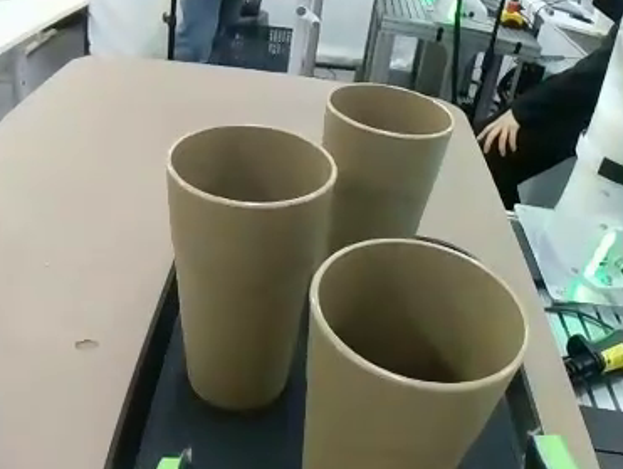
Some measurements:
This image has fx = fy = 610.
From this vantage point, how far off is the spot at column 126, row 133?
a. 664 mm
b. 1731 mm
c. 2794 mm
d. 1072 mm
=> a
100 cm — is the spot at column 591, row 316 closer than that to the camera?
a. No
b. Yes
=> b
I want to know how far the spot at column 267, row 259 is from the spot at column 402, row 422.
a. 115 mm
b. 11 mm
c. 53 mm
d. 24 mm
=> a
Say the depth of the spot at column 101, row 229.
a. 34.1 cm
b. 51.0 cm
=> b
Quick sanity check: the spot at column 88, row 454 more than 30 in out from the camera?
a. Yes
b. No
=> b
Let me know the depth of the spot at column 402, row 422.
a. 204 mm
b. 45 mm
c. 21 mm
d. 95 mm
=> a
